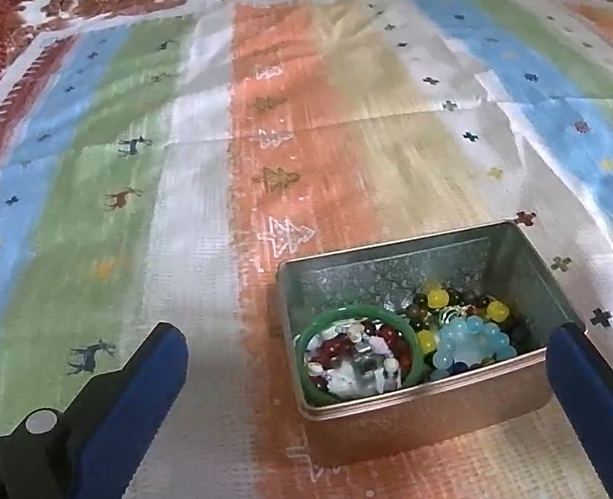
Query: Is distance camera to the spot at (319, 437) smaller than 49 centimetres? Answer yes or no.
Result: Yes.
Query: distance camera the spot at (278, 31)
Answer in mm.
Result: 619 millimetres.
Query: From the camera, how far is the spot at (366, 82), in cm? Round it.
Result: 50 centimetres.
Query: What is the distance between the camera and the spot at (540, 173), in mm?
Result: 377 millimetres.
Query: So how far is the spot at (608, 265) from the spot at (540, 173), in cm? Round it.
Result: 12 centimetres.
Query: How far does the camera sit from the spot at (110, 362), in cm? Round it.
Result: 27 centimetres.
